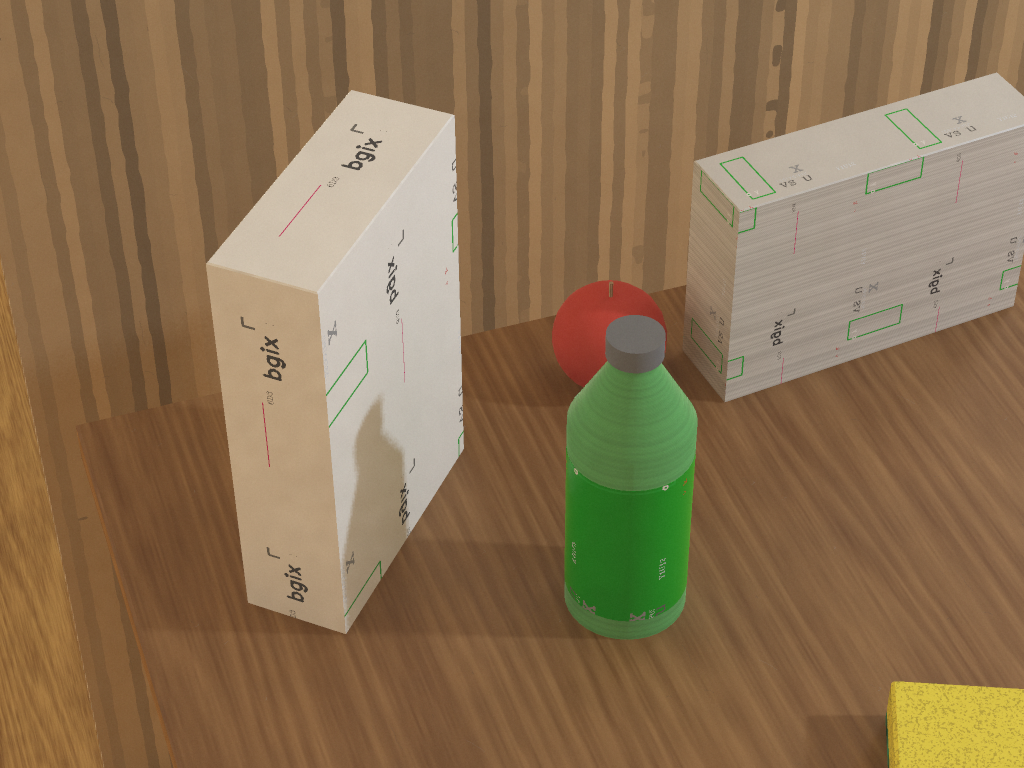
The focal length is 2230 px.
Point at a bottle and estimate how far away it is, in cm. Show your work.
Position in the image: (629, 488)
Edges: (566, 475), (693, 479)
Size in the image = √((693 - 566)² + (479 - 475)²) = 127 px
Actual size ≈ 6.6 cm
Depth = focal length × actual size / size in the image = 2230 × 6.6 / 127 = 115.9 cm
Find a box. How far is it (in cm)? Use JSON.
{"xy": [855, 235], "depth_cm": 132.1}
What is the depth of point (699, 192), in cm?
130.7
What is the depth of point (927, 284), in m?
1.378
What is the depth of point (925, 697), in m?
1.151
